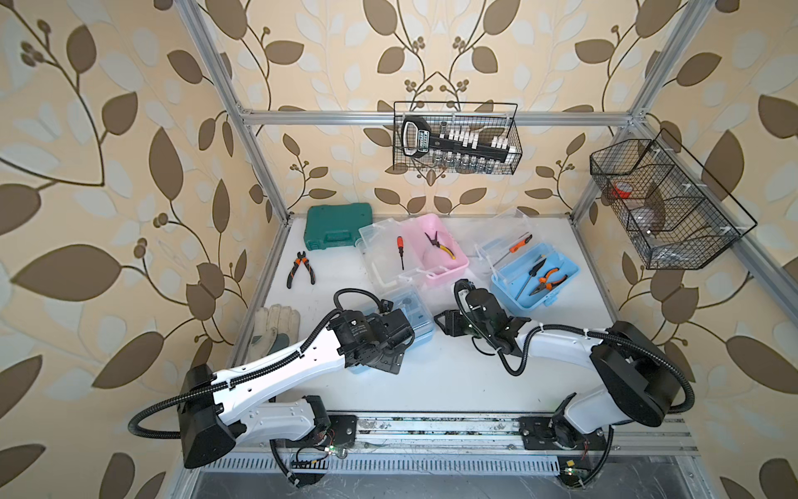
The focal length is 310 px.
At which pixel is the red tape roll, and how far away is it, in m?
(622, 190), 0.820 m
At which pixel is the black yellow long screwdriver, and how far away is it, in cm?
(533, 272), 104.1 cm
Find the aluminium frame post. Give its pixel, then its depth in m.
(230, 94), 0.875 m
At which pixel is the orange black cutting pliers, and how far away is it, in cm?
(301, 258), 108.5 cm
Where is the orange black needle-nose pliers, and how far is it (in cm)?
(542, 283), 101.3 cm
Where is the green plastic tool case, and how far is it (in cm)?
(326, 225), 114.4 cm
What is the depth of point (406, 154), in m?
0.928
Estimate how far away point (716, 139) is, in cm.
69.2
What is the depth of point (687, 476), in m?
0.698
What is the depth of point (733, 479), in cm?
65.0
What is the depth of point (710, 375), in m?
0.710
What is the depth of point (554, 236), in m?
1.178
